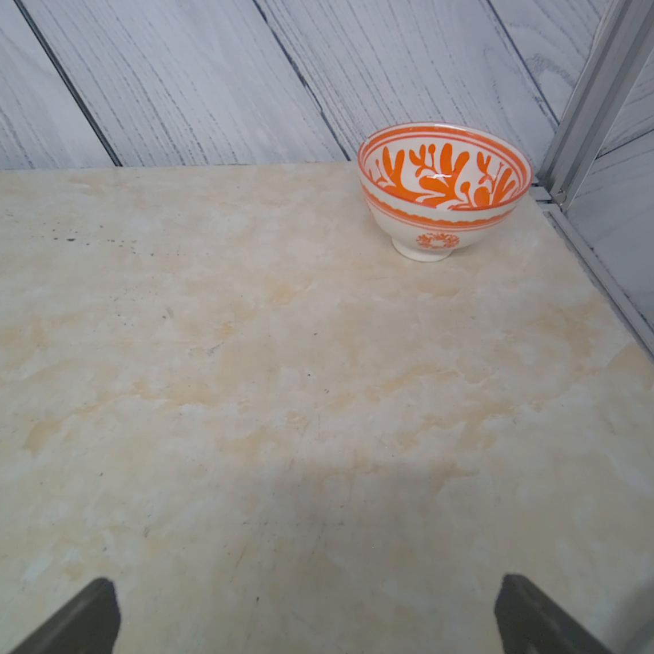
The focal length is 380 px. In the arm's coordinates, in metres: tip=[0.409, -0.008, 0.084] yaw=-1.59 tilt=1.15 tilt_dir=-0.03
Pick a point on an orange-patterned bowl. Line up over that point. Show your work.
Orange-patterned bowl: at (447, 177)
Where the gripper would land: (310, 622)
Error right in the picture ≈ 0.107 m
Error up in the picture ≈ 0.272 m
Picture right, in the arm's axes = (cos(yaw), sin(yaw)) = (cos(-1.59), sin(-1.59)) = (-0.019, -1.000)
Picture up, in the arm's axes = (-sin(yaw), cos(yaw)) = (1.000, -0.019)
Move = error right × picture right + error up × picture up = 0.107 × (-0.019, -1.000) + 0.272 × (1.000, -0.019) = (0.270, -0.112) m
New position = tip + move = (0.409, -0.008) + (0.270, -0.112) = (0.679, -0.120) m
Distance to move = √(0.270² + (-0.112)²) = 0.292 m
Lined up before the move (within 0.02 m)? 0.292 ≥ 0.02, so no
